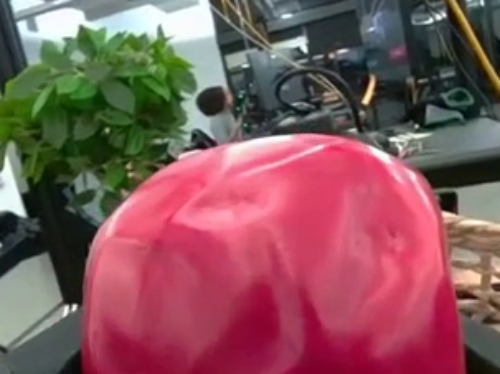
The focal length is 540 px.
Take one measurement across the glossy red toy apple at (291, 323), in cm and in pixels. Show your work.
Physical size ≈ 5.3 cm
Opposite edges: (84, 323), (459, 323)
Size in the image = 459 − 84 = 375 px
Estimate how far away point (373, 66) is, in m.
1.206
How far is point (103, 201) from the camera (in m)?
0.565
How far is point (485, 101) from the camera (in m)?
1.319
